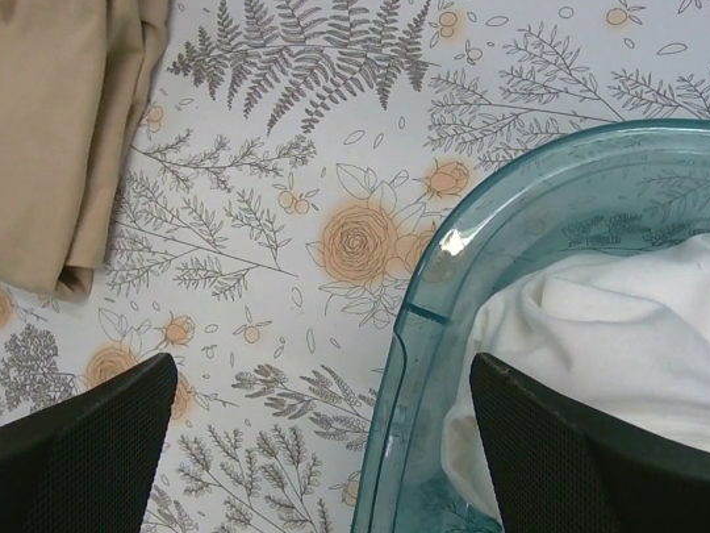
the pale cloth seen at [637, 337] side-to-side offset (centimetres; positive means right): 10
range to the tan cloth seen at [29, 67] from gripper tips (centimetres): 29
